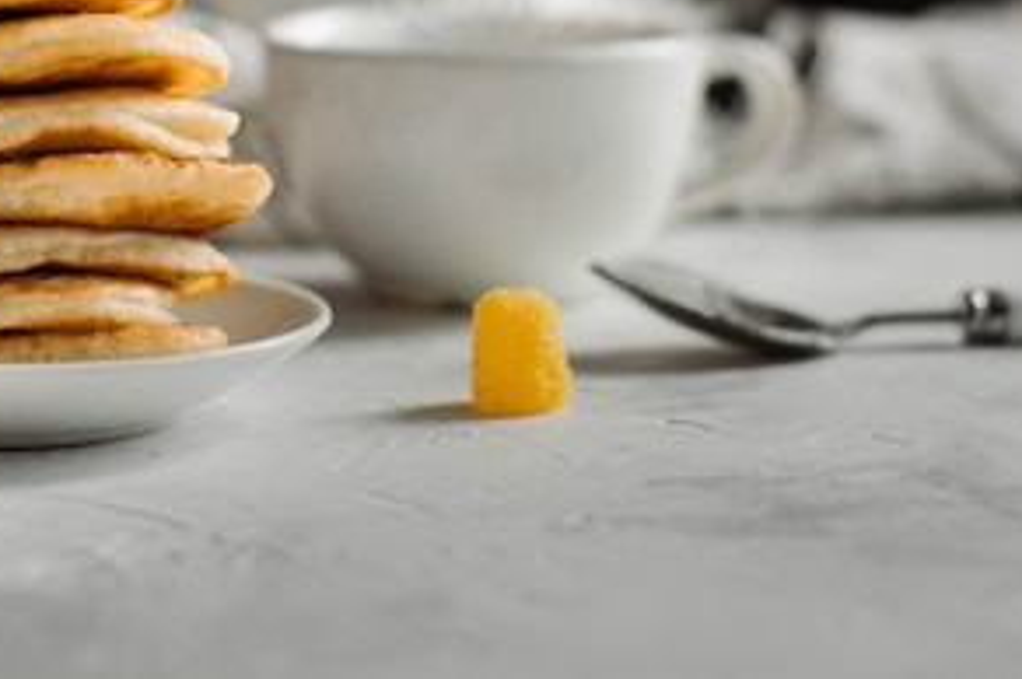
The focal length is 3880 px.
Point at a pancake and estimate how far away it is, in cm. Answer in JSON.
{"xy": [26, 246], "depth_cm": 73.2}
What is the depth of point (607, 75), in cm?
87.2
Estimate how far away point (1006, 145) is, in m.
1.063
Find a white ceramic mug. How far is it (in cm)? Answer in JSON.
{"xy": [505, 138], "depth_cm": 87.0}
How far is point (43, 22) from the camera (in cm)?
73.9
